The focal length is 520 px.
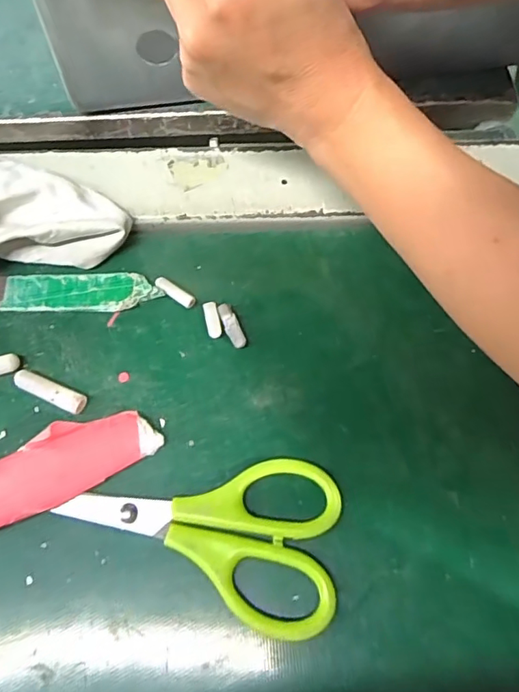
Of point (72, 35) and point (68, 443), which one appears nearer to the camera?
point (68, 443)

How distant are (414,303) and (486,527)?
3.76 inches

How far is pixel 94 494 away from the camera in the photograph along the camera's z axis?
21.9cm

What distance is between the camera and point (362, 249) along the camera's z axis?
0.263 metres

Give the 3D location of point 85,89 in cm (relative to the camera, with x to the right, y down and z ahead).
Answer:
(-10.2, -15.0, 28.1)

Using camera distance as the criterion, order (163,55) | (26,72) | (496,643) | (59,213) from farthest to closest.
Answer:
1. (26,72)
2. (163,55)
3. (59,213)
4. (496,643)

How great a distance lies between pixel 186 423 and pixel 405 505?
0.093m

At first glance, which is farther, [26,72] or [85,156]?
[26,72]

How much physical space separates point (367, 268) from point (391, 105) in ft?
0.295

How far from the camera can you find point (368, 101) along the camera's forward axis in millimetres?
186

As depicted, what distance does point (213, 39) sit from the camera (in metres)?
0.173

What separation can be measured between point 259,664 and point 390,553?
0.202 ft

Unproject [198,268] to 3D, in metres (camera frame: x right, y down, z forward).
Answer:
(-0.030, -0.039, 0.256)

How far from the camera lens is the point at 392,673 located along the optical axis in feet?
0.671

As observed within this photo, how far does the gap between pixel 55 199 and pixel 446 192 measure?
0.179 m

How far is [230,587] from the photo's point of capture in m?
0.208

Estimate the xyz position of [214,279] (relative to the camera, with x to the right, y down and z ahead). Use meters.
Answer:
(-0.022, -0.034, 0.253)

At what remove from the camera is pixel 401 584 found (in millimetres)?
215

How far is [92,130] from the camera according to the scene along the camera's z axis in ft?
1.022

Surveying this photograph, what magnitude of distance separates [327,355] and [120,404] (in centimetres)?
9.5

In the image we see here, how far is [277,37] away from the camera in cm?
17.2

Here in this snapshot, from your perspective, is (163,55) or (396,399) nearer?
(396,399)

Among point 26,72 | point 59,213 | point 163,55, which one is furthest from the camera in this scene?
point 26,72
